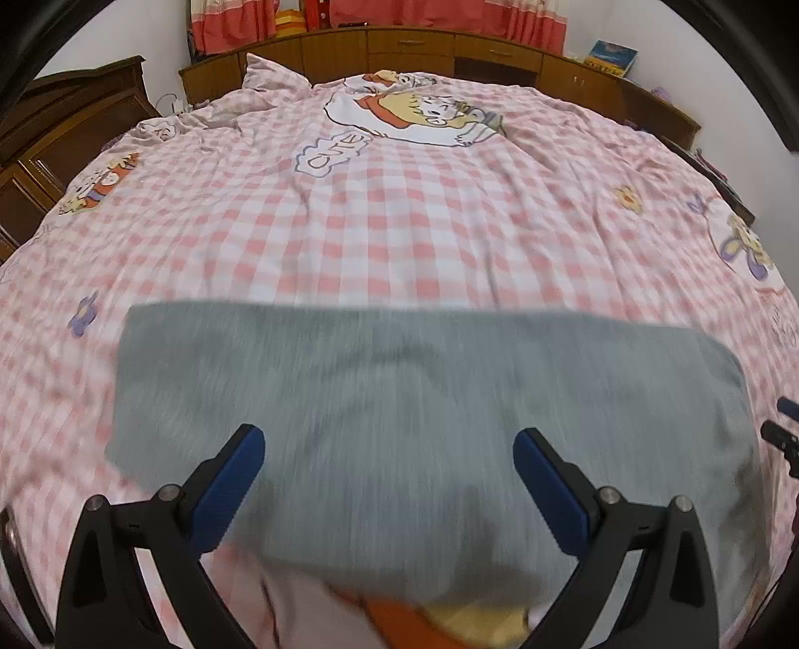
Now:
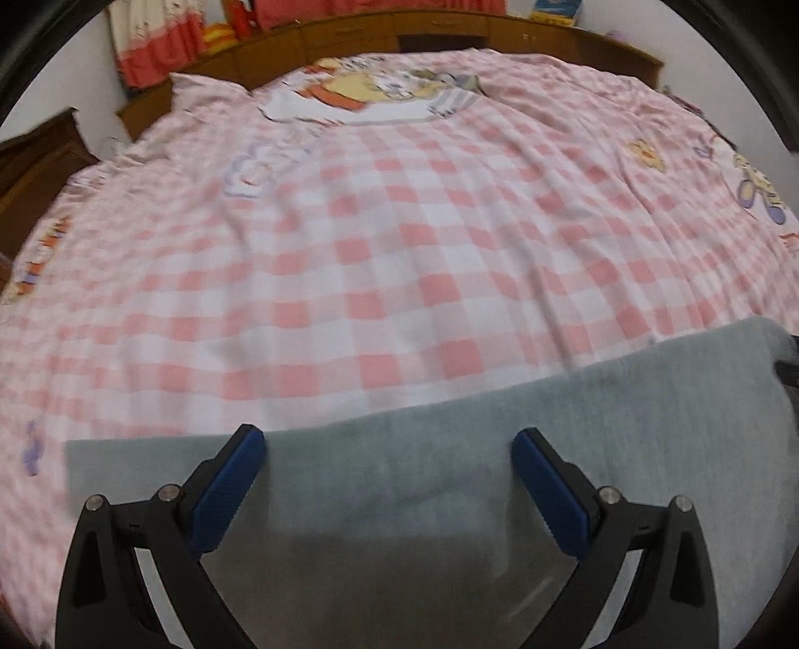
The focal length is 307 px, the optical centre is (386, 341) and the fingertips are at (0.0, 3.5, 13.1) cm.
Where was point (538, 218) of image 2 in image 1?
[505, 225]
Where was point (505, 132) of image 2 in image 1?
[503, 165]
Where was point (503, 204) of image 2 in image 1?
[481, 212]
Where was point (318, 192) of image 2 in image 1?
[361, 183]
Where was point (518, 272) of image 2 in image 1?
[479, 254]
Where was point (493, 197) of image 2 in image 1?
[476, 207]
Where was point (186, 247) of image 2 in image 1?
[258, 198]
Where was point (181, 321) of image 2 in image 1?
[253, 241]
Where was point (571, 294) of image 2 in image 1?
[512, 273]
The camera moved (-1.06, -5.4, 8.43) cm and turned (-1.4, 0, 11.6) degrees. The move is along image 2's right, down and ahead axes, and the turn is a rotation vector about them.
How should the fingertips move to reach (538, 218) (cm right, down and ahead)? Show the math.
Same point in image 1: (505, 225)
Lens distortion: too large to triangulate
Depth by eye ≈ 16.3 cm
Right of the camera ≈ 9.4 cm
Down from the camera ≈ -7.7 cm
From the fingertips = (right, down, depth) − fingertips = (9.4, -7.7, 16.3) − (0.0, 3.5, 13.1) = (9.4, -11.2, 3.2) cm
Between the fingers? no
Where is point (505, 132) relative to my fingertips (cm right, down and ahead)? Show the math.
Same point in image 1: (503, 165)
Lens distortion: too large to triangulate
Depth by eye ≈ 20.9 cm
Right of the camera ≈ 10.5 cm
Down from the camera ≈ -18.4 cm
From the fingertips = (right, down, depth) − fingertips = (10.5, -18.4, 20.9) − (0.0, 3.5, 13.1) = (10.5, -21.9, 7.8) cm
Between the fingers? no
